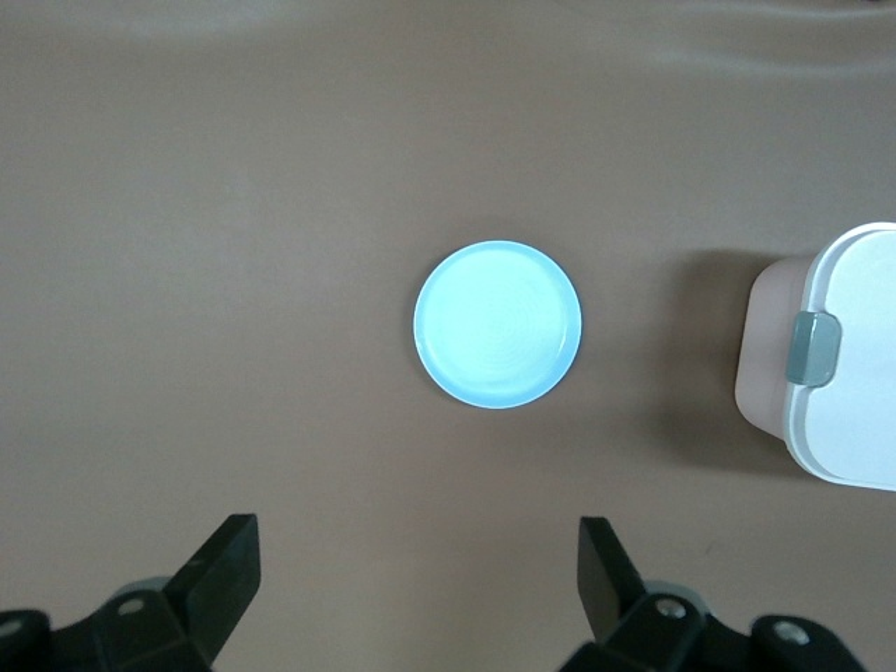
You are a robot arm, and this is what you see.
Operator: Planning a pinch grasp on the light blue plate at 499,314: how wide is it? Roughly is fine. Spell it out.
Robot: one hundred eighty-five millimetres
